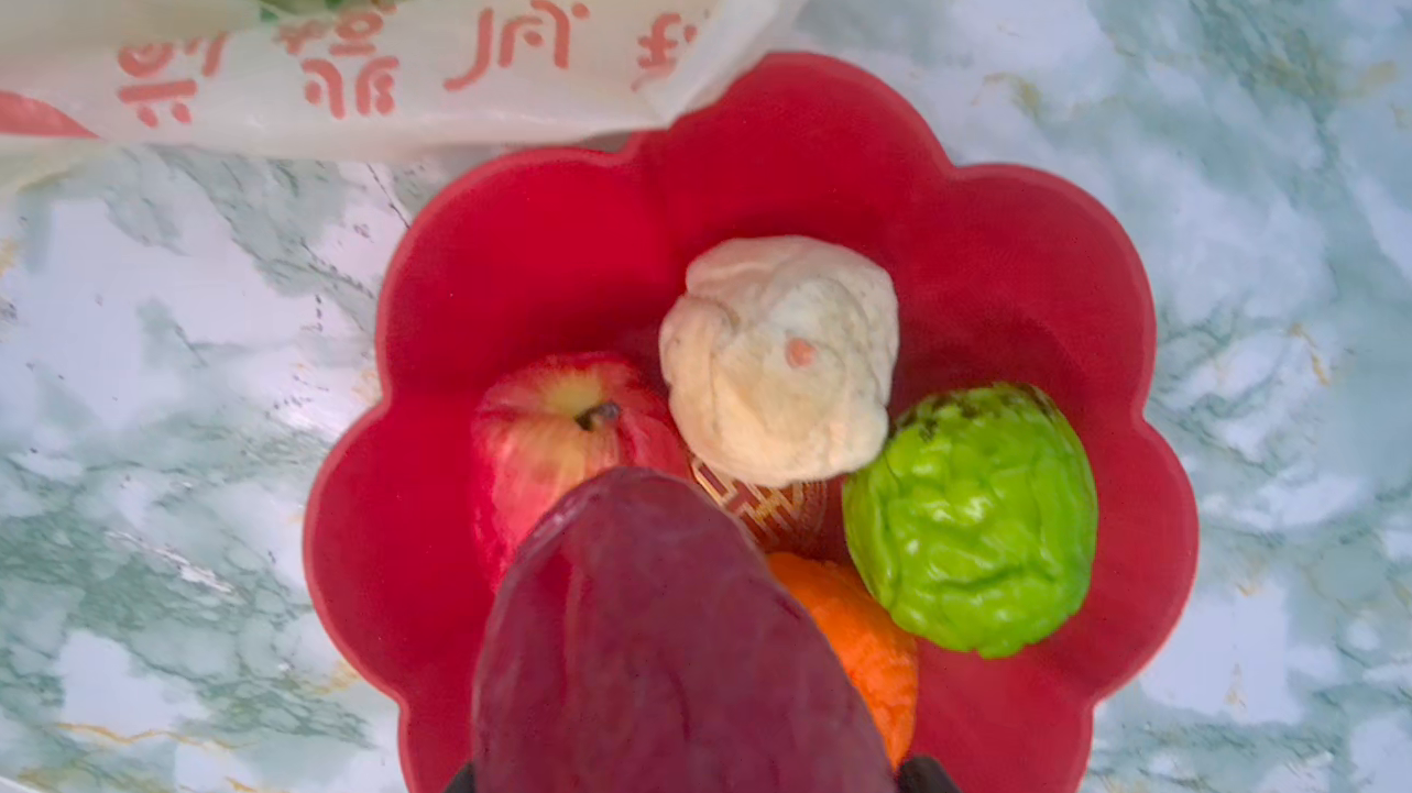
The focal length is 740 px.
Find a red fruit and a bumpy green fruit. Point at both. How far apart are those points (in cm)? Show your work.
Red fruit: at (569, 420), depth ≈ 19.9 cm
Bumpy green fruit: at (973, 517), depth ≈ 19.2 cm
Gap in the image plane ≈ 10.8 cm
Depth gap = 19.9 − 19.2 = 0.7 cm
Total distance = √(gap in the image plane² + depth gap²) = √(10.8² + 0.7²) = 10.8 cm
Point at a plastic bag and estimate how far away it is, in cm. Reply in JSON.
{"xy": [19, 63], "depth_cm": 16.6}
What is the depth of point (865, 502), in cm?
21.0
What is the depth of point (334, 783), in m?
0.276
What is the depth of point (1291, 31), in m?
0.242
